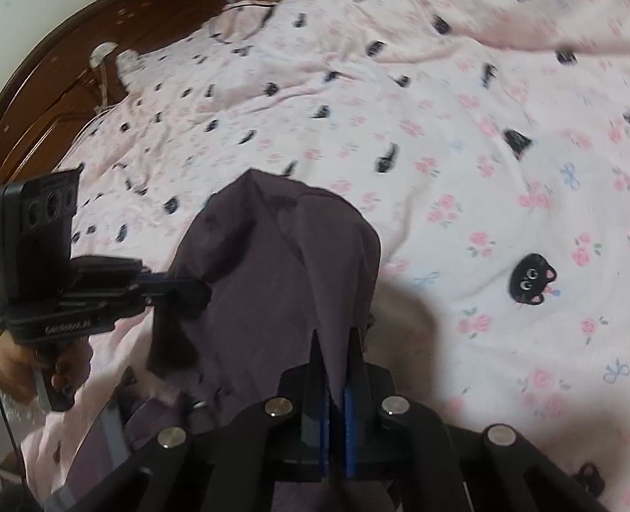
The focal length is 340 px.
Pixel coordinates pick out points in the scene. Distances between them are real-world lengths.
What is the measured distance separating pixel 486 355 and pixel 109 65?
1.546 meters

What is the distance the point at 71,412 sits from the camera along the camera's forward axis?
0.325 m

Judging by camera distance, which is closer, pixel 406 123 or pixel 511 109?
pixel 511 109

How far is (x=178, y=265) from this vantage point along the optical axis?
22.6 centimetres

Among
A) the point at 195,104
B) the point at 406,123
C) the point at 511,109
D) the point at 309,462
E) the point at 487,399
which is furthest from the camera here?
the point at 195,104

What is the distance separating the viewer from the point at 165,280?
0.712 feet

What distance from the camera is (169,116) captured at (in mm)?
750

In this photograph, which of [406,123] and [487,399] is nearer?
[487,399]

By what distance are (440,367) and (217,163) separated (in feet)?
1.512

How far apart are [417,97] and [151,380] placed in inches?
15.88

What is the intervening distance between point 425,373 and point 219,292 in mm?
134

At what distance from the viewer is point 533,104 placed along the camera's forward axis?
0.238 metres

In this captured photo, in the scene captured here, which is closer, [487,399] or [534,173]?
[487,399]

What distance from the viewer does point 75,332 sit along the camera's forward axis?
0.558 ft

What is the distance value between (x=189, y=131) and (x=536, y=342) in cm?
74.0

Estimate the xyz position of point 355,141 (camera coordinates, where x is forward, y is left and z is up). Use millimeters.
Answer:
(350, -43, 122)

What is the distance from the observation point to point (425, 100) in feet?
1.074

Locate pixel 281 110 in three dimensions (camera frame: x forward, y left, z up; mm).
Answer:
(514, 55, 230)

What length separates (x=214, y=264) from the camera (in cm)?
21.0

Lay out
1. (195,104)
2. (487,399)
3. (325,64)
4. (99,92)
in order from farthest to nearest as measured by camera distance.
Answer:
1. (99,92)
2. (195,104)
3. (325,64)
4. (487,399)

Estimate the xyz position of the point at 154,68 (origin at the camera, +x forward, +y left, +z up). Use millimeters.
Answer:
(1042, 605, 688)

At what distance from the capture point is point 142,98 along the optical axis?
3.072 ft

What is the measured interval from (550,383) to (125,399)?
0.341 meters
